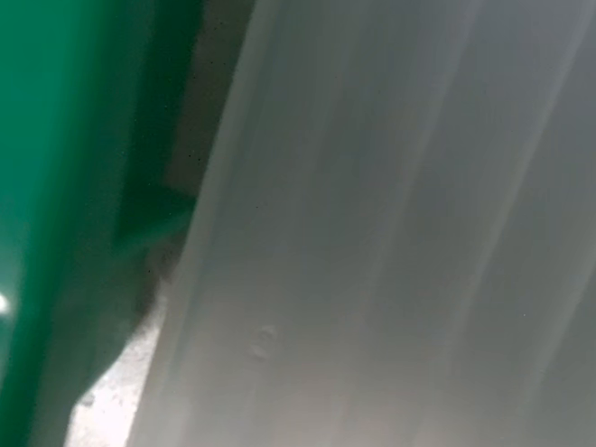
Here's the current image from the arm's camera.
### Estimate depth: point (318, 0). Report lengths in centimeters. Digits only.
10.5

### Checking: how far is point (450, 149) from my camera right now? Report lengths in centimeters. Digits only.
10.5

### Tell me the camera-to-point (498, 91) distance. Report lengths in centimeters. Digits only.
10.3

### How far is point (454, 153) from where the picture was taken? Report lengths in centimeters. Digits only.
10.5

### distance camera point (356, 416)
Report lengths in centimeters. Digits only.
11.6

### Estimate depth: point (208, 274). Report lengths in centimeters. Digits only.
11.5

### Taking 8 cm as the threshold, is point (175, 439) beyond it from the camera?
Yep

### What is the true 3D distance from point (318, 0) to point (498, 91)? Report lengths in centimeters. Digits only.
3.4

